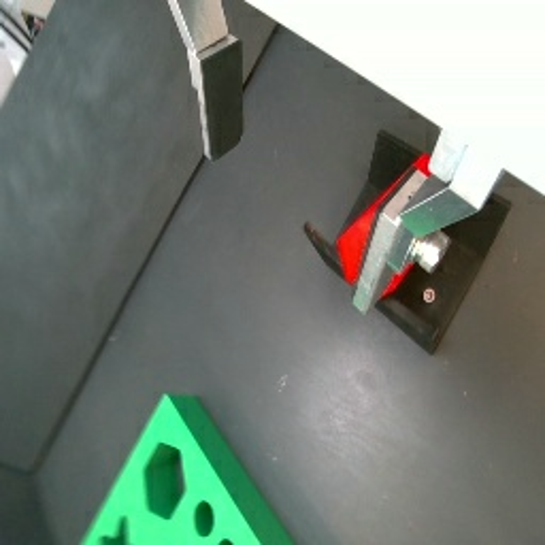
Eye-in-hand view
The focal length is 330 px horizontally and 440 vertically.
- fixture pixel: <452, 277>
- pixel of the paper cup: paper cup not found
